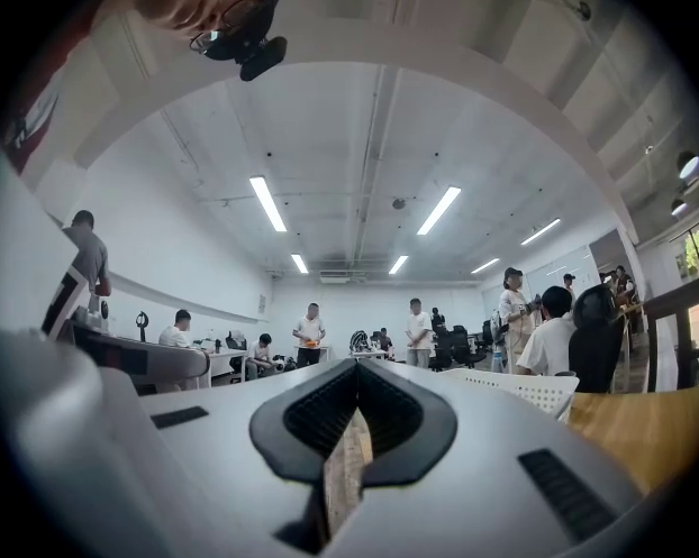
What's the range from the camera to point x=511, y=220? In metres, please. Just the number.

3.38

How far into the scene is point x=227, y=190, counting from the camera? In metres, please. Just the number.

2.45

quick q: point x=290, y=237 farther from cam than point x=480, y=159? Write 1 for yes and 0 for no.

1

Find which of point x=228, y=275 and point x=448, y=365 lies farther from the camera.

point x=228, y=275

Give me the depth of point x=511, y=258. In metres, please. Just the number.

4.13

